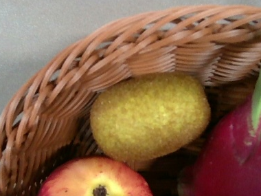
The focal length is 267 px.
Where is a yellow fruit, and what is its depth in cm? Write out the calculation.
Position in the image: (148, 116)
Endpoints: (97, 143), (203, 87)
Span in the image = sqrt((203 - 97)^2 + (143 - 87)^2) = 120 px
Actual span ≈ 6.3 cm
Distance from the camera = focal length * actual span / span in the image = 267 * 6.3 / 120 = 14.0 cm
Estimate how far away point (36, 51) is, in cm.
18.6
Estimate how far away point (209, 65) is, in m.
0.144
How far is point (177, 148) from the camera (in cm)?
14.2
